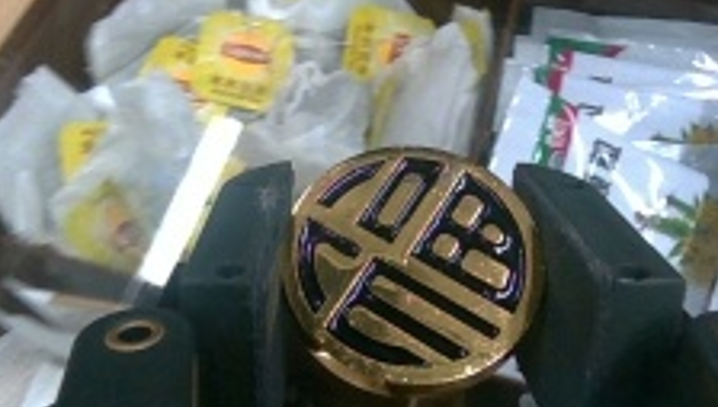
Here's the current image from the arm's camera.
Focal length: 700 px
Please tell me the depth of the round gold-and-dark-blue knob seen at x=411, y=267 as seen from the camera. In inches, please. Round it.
4 inches.
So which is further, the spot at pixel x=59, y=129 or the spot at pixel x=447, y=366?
The spot at pixel x=59, y=129.
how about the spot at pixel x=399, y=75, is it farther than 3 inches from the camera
Yep.
